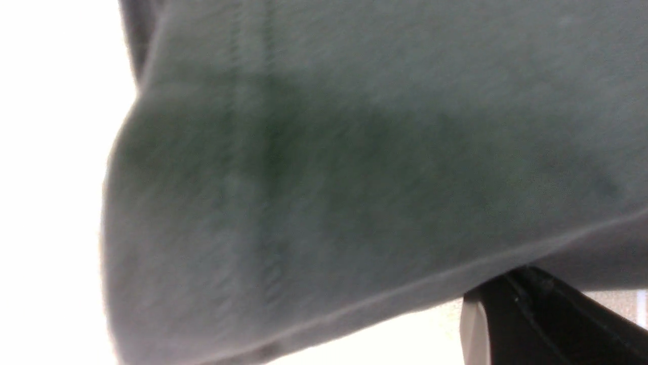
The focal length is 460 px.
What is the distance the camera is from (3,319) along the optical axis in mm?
124

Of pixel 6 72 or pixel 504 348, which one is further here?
pixel 6 72

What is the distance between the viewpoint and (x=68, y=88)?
11.3 centimetres

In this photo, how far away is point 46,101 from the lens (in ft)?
0.371

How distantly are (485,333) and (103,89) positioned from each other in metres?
0.104

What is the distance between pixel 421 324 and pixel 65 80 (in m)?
0.112

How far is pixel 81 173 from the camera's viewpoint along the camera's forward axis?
0.117 meters

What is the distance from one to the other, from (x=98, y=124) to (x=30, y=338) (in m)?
0.063

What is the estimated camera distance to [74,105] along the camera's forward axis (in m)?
0.113

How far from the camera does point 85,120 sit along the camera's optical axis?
11.4cm

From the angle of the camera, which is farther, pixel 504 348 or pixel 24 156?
pixel 24 156

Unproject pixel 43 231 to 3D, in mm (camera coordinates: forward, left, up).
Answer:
(120, 73, -11)

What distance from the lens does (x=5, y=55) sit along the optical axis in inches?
4.36

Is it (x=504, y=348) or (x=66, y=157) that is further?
(x=66, y=157)

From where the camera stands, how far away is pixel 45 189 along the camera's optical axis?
4.63 inches

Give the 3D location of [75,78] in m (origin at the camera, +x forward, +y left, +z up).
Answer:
(0.112, 0.061, 0.027)
